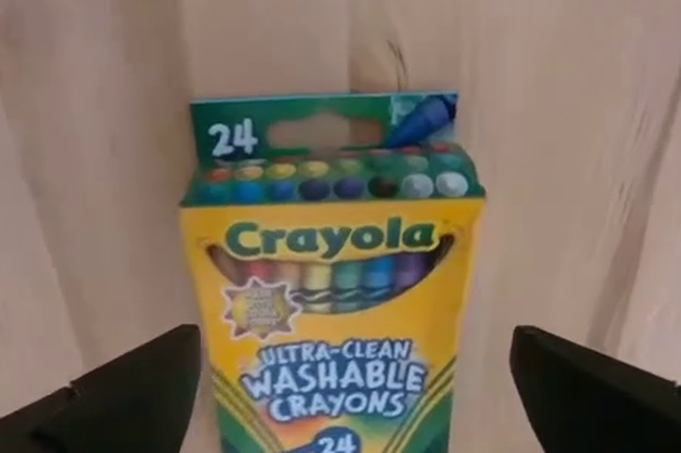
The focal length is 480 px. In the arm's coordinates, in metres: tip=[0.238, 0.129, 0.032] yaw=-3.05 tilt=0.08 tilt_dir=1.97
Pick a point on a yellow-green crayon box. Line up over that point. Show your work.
Yellow-green crayon box: at (327, 288)
Going straight down, the gripper lands at: (362, 333)
Error right in the image ≈ -0.009 m
Error up in the image ≈ 0.012 m
Image right, in the arm's axes = (cos(yaw), sin(yaw)) = (cos(-3.05), sin(-3.05)) = (-0.996, -0.091)
Image up, in the arm's axes = (-sin(yaw), cos(yaw)) = (0.091, -0.996)
Move = error right × image right + error up × image up = -0.009 × (-0.996, -0.091) + 0.012 × (0.091, -0.996) = (0.010, -0.011) m
Goal = tip + move = (0.238, 0.129) + (0.010, -0.011) = (0.248, 0.118) m
Length of the move = √(0.010² + (-0.011)²) = 0.015 m
Lined up to begin with (within 0.02 m)? 0.015 < 0.02, so yes
